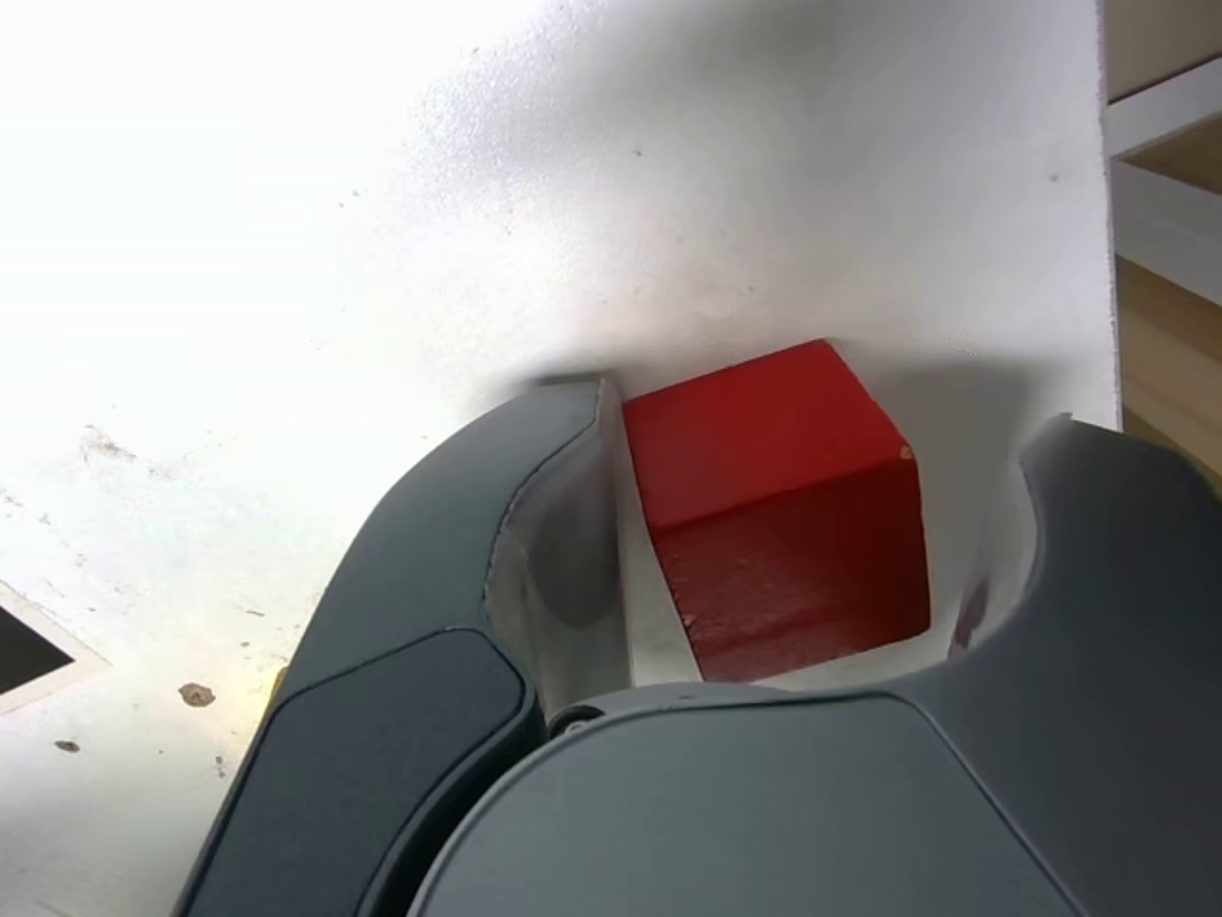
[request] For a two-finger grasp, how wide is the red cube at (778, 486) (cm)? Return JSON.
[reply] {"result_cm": 3.9}
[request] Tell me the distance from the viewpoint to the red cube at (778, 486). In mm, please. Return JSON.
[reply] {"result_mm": 108}
